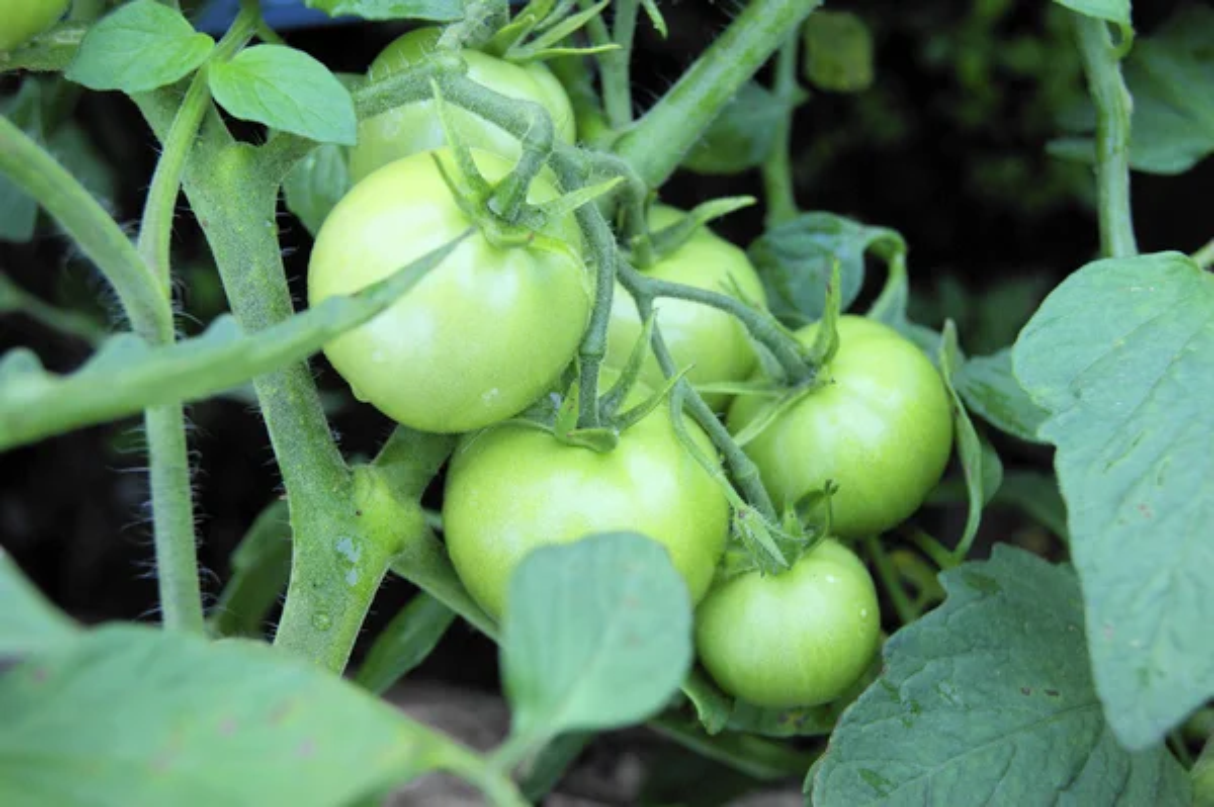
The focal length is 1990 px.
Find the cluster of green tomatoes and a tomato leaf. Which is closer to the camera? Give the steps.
Cluster of green tomatoes: at (648, 468), depth ~ 47.6 cm
Tomato leaf: at (593, 636), depth ~ 36.6 cm
Compare the depths: 36.6 < 47.6
Closer: tomato leaf
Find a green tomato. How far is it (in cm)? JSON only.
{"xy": [454, 306], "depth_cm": 43.7}
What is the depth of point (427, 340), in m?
0.439
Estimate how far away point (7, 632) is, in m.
0.331
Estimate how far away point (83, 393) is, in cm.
36.1
